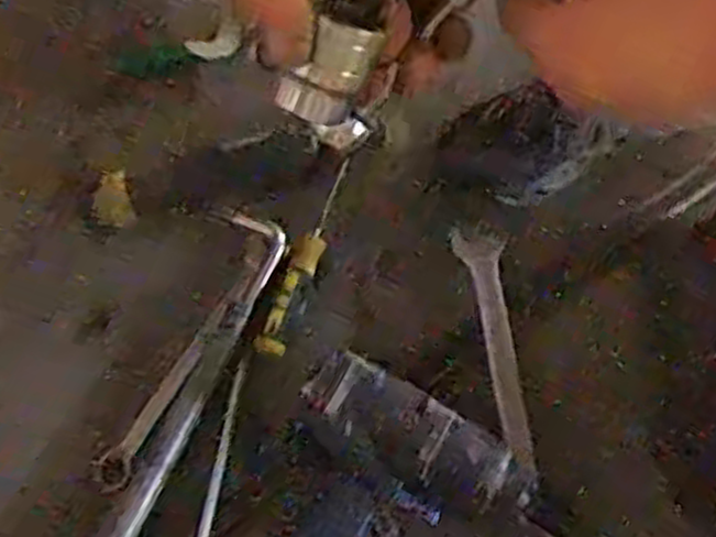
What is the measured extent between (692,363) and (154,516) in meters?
0.437

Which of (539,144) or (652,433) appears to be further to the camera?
(539,144)

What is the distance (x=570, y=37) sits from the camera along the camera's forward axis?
74.9 centimetres

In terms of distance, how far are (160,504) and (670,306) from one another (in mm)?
435

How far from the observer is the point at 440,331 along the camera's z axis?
73.1cm

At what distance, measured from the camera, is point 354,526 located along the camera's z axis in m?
0.666

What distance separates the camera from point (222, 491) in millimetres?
684

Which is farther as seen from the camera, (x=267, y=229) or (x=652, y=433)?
(x=267, y=229)

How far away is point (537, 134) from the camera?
75.2 centimetres

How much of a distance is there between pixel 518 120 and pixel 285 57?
0.453 meters

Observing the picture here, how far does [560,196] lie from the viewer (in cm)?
74.2

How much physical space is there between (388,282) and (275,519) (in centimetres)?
21.5

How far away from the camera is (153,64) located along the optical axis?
775mm

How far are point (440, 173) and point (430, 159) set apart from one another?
1.5cm

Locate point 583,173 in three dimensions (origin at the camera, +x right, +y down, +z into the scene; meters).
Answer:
(0.192, -0.081, 0.742)

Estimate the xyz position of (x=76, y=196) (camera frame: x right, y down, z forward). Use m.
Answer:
(-0.244, -0.062, 0.756)

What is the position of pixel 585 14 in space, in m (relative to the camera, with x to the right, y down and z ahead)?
(0.195, -0.217, 0.744)

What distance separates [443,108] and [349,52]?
1.377 ft

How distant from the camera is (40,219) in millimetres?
737

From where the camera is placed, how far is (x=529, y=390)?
2.326 feet
